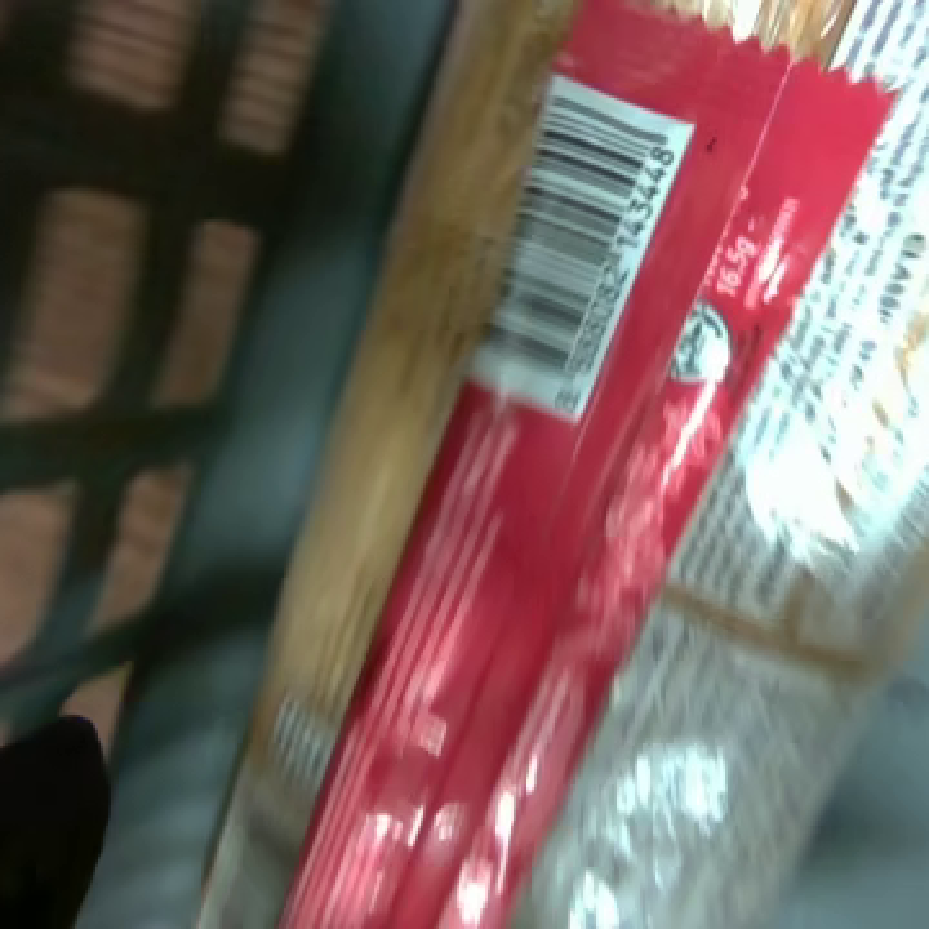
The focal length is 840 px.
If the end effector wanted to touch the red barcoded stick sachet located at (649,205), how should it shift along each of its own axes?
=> 1.3 centimetres right, then 5.8 centimetres up, then 2.3 centimetres forward.
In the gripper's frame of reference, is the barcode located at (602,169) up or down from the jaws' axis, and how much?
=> 6.1 centimetres up.
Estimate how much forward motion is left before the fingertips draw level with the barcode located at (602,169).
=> 2.5 centimetres.
